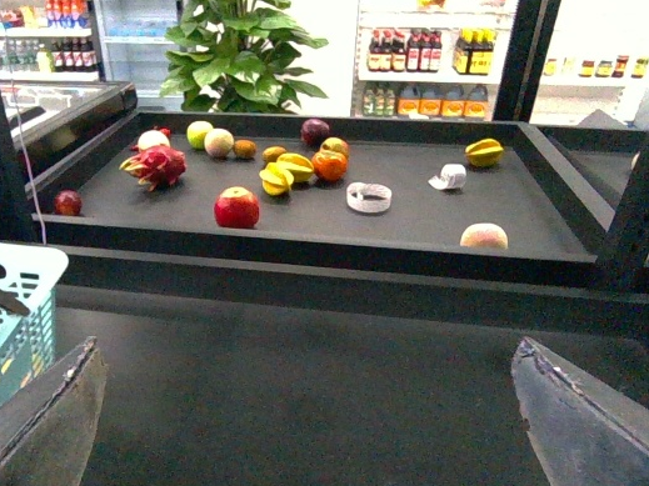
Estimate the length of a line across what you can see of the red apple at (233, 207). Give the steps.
Real size ≈ 9.2 cm
Edges: (214, 207), (259, 207)
Size in pixels = 259 - 214 = 45 px
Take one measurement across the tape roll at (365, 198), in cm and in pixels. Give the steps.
Real size ≈ 10.0 cm
Edges: (346, 196), (391, 200)
Size in pixels = √((391 - 346)² + (200 - 196)²) = 45 px
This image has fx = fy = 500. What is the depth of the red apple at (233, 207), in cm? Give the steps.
Depth = focal length × real size / size in pixels = 500 × 9.2 / 45 = 102.2 cm
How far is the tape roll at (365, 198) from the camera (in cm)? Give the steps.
Depth = focal length × real size / size in pixels = 500 × 10.0 / 45 = 111.1 cm
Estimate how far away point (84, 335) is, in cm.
77.1
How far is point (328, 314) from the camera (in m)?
0.802
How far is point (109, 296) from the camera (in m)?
0.857
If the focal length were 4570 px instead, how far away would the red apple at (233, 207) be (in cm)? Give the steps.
Depth = focal length × real size / size in pixels = 4570 × 9.2 / 45 = 934.3 cm
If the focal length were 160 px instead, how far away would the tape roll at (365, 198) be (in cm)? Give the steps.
Depth = focal length × real size / size in pixels = 160 × 10.0 / 45 = 35.6 cm
